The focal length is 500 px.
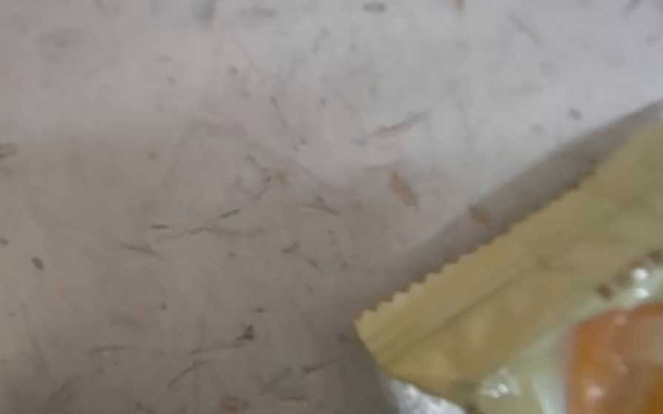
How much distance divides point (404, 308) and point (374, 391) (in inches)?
0.67

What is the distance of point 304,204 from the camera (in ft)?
0.28

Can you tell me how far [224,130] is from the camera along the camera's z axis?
0.08 meters

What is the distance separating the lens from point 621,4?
0.09 metres

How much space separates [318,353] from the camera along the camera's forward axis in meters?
0.09

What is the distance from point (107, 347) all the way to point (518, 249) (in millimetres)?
70

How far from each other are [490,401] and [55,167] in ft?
0.25

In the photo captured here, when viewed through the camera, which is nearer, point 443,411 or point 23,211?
point 23,211

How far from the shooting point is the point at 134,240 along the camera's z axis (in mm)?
80

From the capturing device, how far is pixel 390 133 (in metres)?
0.09

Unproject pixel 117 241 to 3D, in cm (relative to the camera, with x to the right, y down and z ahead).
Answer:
(-3.7, 0.6, 8.0)

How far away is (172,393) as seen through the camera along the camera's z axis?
0.285ft

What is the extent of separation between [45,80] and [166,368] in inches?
2.06

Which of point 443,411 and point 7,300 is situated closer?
point 7,300

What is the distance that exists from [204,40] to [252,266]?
36 millimetres

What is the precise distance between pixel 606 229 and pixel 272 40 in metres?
0.05

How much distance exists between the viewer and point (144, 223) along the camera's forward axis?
8.0 centimetres

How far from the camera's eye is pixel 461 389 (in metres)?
0.08

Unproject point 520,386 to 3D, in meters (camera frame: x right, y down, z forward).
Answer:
(0.026, 0.025, 0.081)

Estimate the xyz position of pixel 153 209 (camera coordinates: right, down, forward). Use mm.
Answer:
(-30, 0, 80)
